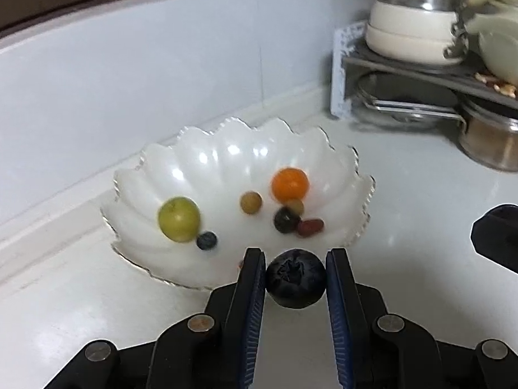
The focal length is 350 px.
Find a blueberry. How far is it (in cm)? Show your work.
Pixel: (297, 274)
Opposite edges: (272, 298), (320, 260)
Size in the image = √((320 − 272)² + (298 − 260)²) = 61 px
Physical size ≈ 2.1 cm
Depth = focal length × physical size / size in the image = 350 × 2.1 / 61 = 12.0 cm
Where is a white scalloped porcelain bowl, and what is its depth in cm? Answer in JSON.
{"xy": [207, 168], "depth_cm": 44.9}
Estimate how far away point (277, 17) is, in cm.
50.0
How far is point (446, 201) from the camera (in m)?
0.43
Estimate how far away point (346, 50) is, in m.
0.54
